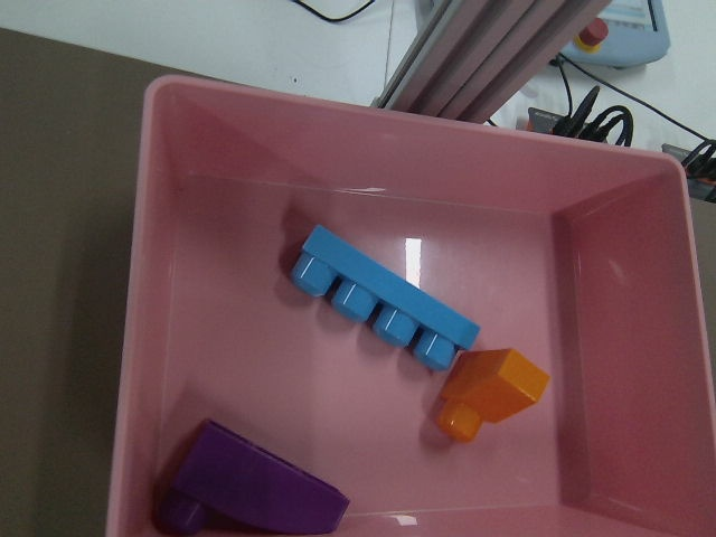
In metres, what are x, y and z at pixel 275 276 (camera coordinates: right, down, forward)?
(-0.056, 0.004, 0.350)

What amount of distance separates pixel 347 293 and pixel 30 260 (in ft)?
0.630

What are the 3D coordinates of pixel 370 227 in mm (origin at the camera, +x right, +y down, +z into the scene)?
(9, -32, 377)

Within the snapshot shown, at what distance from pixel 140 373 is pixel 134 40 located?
36.5cm

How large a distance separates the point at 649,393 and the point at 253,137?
302mm

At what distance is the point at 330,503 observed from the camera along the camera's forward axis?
0.299m

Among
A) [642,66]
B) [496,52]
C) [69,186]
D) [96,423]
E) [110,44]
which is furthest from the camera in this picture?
[642,66]

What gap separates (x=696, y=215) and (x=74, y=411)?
517mm

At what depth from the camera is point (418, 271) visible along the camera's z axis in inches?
14.97

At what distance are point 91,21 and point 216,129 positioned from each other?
10.87 inches

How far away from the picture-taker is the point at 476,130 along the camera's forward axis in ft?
0.978

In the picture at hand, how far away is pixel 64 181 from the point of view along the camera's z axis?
12.86 inches

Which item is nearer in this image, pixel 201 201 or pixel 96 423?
pixel 96 423

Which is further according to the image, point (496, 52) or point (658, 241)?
point (658, 241)

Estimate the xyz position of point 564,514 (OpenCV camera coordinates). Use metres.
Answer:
(0.139, 0.164, 0.352)

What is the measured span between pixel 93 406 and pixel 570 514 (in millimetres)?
314

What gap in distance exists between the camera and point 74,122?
1.104 feet

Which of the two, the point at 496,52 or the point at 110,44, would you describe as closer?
the point at 496,52

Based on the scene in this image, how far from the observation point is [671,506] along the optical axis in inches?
12.60

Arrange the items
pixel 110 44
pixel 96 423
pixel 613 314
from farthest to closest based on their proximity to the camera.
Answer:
1. pixel 110 44
2. pixel 613 314
3. pixel 96 423

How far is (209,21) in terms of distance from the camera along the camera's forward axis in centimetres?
49.9

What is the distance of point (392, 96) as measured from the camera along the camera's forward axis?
335mm

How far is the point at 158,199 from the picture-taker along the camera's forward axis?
10.73 inches
